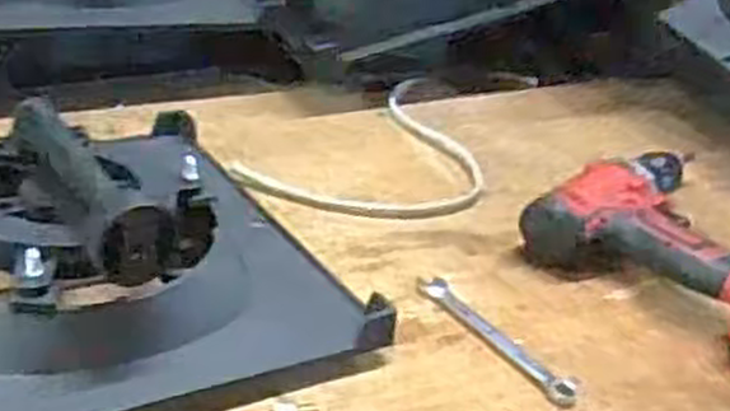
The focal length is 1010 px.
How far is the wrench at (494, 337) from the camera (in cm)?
62.0
